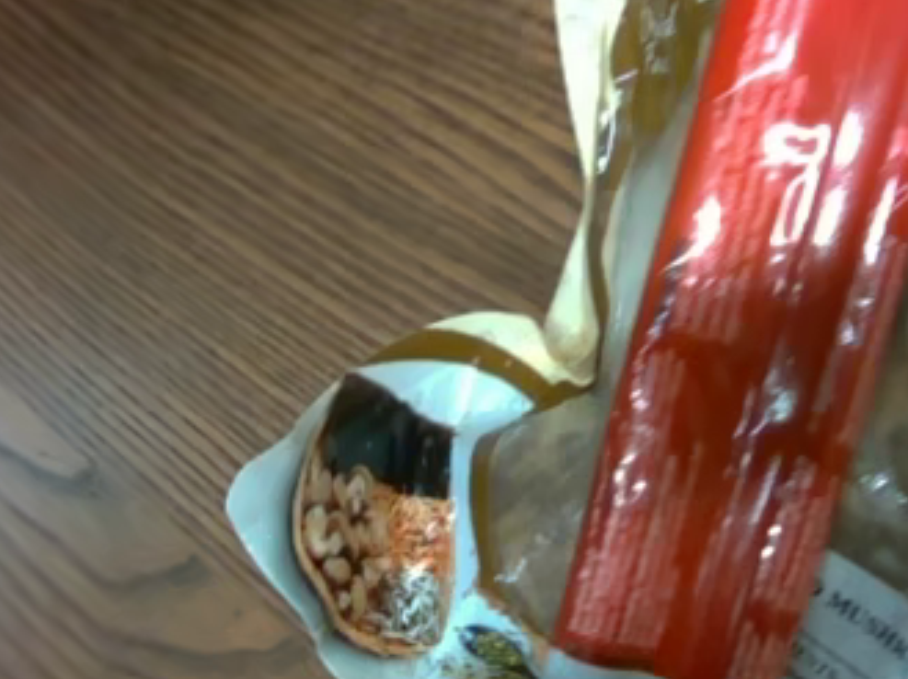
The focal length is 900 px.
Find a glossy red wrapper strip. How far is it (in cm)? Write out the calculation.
Location: (843, 48)
Edges: (656, 275), (883, 344)
Size in the image = sqrt((883 - 656)**2 + (344 - 275)**2) = 237 px
True size ~ 2.7 cm
Distance = focal length * true size / size in the image = 900 * 2.7 / 237 = 10.3 cm
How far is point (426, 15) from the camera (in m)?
0.172
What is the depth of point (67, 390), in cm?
21.5
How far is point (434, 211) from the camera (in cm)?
17.0
